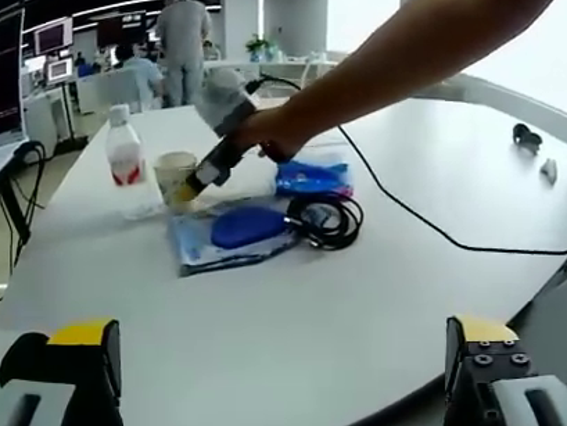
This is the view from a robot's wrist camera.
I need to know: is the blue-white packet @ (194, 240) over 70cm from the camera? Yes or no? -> no
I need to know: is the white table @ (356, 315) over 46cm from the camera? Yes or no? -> no
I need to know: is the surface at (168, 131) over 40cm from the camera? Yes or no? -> yes
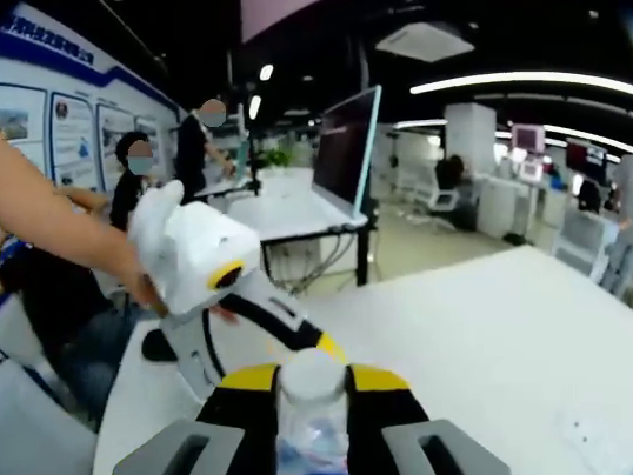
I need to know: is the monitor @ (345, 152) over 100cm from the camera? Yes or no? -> no
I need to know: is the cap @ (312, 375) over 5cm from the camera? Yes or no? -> yes
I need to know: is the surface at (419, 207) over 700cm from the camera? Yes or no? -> no
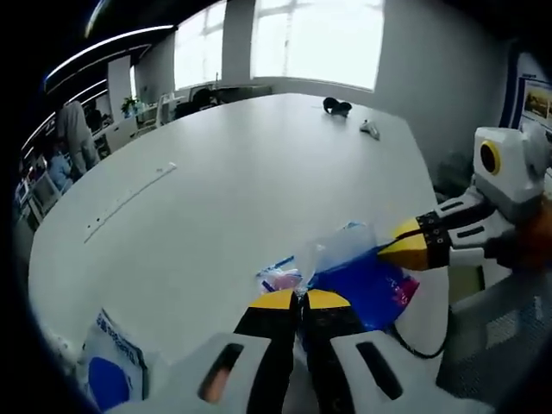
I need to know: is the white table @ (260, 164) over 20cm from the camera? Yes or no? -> yes
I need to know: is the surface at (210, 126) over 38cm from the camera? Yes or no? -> yes
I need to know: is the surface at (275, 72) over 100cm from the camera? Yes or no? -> yes
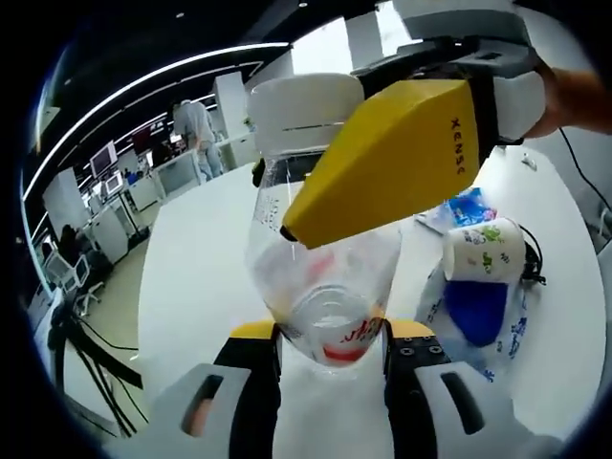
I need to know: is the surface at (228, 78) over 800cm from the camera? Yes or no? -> no
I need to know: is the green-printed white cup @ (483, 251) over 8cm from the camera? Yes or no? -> yes
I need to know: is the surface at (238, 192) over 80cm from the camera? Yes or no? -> no
